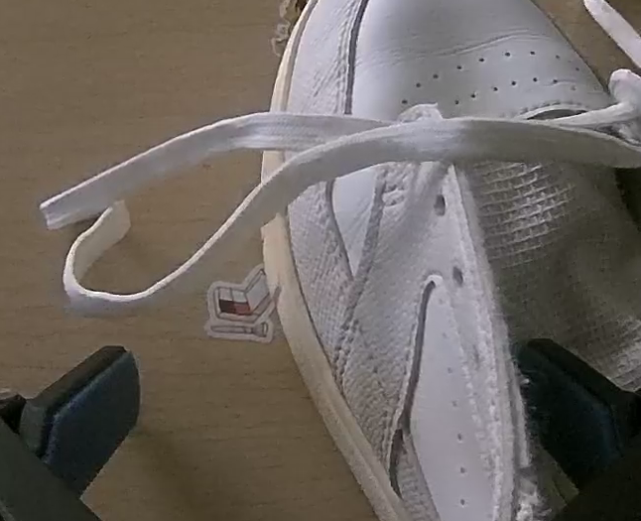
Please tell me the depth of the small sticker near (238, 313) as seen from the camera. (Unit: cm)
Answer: I'd say 17.6 centimetres.
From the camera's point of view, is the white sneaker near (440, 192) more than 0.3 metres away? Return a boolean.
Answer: False
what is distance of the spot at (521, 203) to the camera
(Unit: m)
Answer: Estimated at 0.142 metres.
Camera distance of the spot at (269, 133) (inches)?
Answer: Depth: 5.6 inches.
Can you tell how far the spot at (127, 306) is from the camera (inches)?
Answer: I'd say 6.8 inches.
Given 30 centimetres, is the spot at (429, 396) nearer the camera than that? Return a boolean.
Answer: True
